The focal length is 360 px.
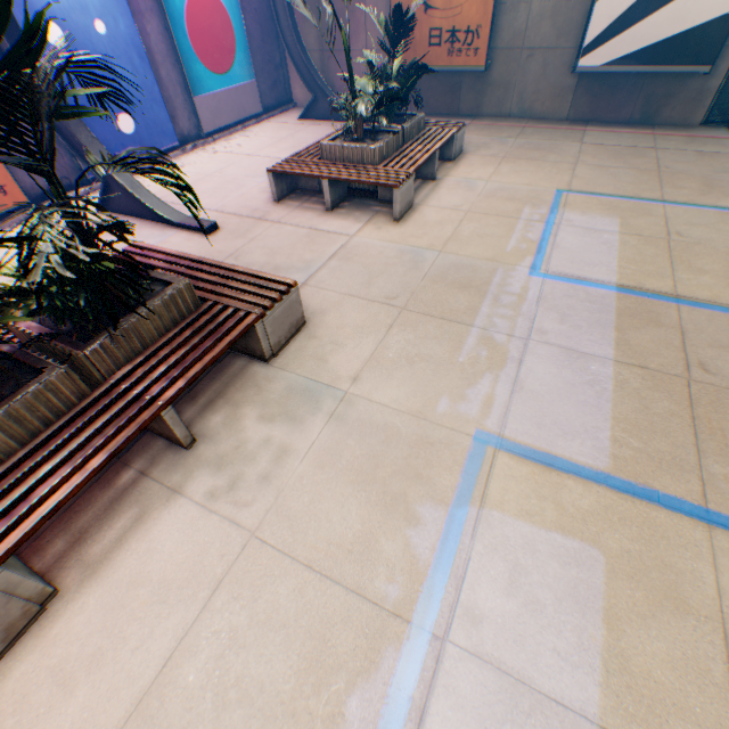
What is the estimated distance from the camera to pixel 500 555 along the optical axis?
2562mm

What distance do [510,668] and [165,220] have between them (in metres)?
7.73

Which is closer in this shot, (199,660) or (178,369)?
(199,660)

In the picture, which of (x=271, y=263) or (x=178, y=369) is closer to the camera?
(x=178, y=369)

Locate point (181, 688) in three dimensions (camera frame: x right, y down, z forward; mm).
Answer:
(-1081, 1917, 2156)

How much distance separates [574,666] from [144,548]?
2.96m

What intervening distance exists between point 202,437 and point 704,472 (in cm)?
425

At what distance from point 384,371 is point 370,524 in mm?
1580

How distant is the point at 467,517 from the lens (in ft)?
9.04

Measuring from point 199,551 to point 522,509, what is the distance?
2.43 m

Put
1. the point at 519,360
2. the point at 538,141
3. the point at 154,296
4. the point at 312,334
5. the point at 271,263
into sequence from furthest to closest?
1. the point at 538,141
2. the point at 271,263
3. the point at 312,334
4. the point at 519,360
5. the point at 154,296

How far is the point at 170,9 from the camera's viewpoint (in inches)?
331

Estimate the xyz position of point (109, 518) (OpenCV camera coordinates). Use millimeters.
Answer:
(-2023, 1226, 2896)

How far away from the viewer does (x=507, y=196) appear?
6.78 meters

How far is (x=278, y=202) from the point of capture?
7121 millimetres

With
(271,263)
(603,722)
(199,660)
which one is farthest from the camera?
(271,263)

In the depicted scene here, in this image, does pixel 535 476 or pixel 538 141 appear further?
pixel 538 141

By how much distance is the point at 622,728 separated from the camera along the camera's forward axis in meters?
1.95

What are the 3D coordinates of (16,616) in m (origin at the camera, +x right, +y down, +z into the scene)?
(-2.20, 1.60, 2.31)

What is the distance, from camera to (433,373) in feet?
12.5

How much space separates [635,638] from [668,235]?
5.69 m

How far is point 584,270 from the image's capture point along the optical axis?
195 inches

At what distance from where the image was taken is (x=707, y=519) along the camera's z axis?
2652 millimetres
